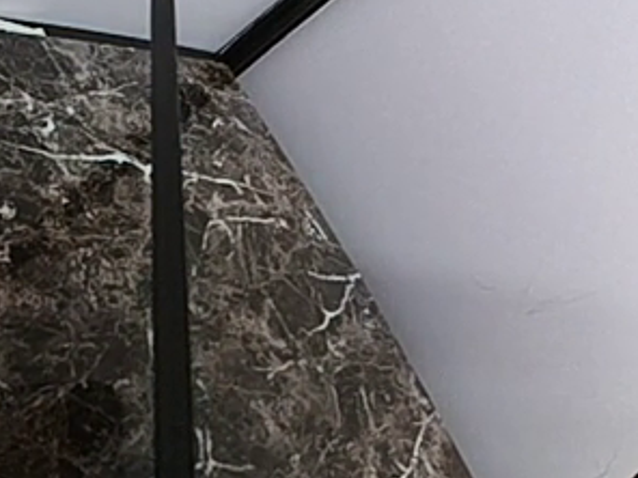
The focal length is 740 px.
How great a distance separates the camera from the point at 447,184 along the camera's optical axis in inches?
33.75

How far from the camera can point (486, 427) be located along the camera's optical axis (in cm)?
85.6

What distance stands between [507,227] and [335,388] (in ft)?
1.021

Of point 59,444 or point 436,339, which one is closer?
point 59,444

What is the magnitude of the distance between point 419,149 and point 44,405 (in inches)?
23.34

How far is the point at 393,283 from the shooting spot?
89.4cm

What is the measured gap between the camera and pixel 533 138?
812 millimetres

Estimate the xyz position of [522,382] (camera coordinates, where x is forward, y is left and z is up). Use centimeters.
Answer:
(83.4, -24.1, -16.0)

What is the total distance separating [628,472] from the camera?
78.6 centimetres

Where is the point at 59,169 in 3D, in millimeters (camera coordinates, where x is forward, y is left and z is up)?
(500, 182, 52)

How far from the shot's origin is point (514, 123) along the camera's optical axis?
81.8cm

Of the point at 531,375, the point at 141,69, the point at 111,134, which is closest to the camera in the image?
the point at 111,134

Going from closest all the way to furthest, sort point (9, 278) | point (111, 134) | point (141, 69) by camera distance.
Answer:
point (9, 278)
point (111, 134)
point (141, 69)

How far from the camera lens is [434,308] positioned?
873 millimetres

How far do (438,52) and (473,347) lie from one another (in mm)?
344

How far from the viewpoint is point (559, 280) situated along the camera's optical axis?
810 mm

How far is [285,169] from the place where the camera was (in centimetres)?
82.3

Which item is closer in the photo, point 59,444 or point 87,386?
point 59,444

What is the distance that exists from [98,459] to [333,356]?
1.055 ft

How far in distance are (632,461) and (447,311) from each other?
28.5cm

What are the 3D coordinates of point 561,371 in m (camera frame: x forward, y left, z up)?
(0.815, -0.282, -0.144)

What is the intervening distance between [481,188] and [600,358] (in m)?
0.234

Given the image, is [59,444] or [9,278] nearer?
[59,444]
